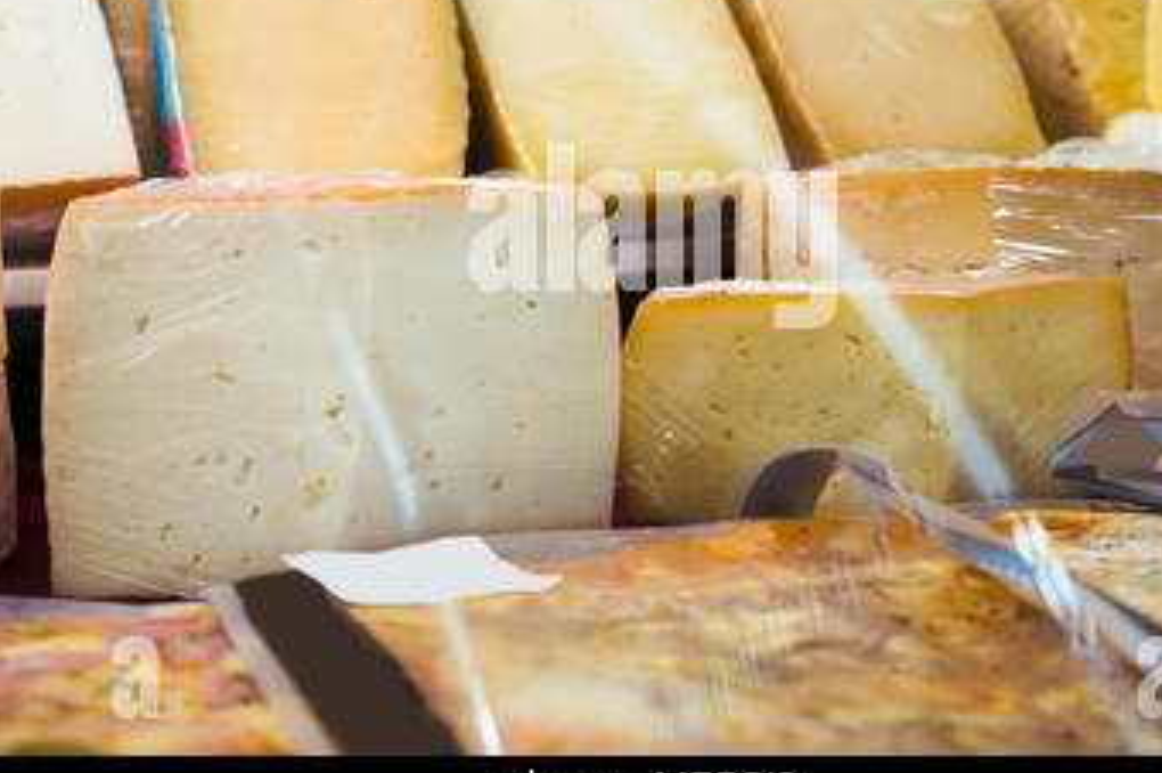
> Is distance camera to the block of cheese near (319, 374) smaller than 1300 millimeters?
yes
> Is the spot at pixel (363, 97) at a shallower depth than the yellow cheese near (862, 384)?
no
> How far into the scene is the spot at pixel (449, 446), counting from the camera, in millimeters? Just the number.
624
> Estimate the distance from the camera to the spot at pixel (1050, 316). (Unit: millimeters) Just the number.
680
